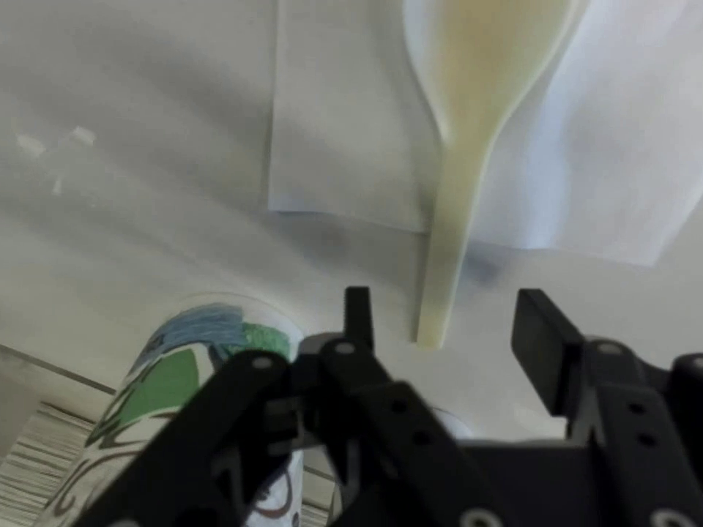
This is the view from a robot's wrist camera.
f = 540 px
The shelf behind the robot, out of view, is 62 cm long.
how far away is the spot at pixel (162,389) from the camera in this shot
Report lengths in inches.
About 6.4in.
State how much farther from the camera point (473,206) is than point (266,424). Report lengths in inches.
1.8in farther.
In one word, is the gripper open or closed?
Open
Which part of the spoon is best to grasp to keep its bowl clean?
The handle
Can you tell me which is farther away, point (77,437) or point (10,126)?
Point (77,437) is farther.
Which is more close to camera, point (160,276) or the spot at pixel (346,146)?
The spot at pixel (346,146), it seems.
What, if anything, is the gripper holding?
Nothing
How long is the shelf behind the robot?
62 cm
